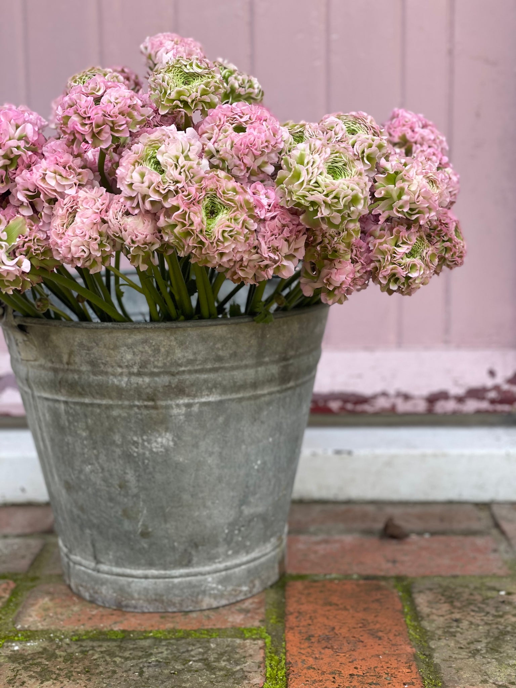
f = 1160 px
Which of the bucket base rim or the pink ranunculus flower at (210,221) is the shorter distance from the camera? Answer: pink ranunculus flower
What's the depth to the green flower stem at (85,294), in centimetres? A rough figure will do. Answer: 96
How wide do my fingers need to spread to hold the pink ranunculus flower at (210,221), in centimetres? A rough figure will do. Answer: 7
